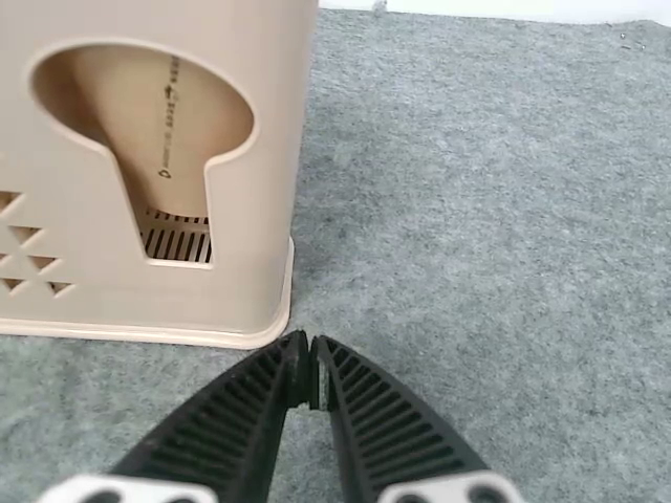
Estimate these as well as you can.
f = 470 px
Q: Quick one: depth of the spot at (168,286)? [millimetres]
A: Maybe 154mm.
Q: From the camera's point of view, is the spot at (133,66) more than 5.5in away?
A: No
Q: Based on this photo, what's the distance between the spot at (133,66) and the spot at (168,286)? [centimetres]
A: Roughly 7.4cm in a straight line.
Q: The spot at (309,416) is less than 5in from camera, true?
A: No
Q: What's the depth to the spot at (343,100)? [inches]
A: About 10.7in from the camera.
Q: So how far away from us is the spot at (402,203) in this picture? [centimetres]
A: Around 23.3cm.
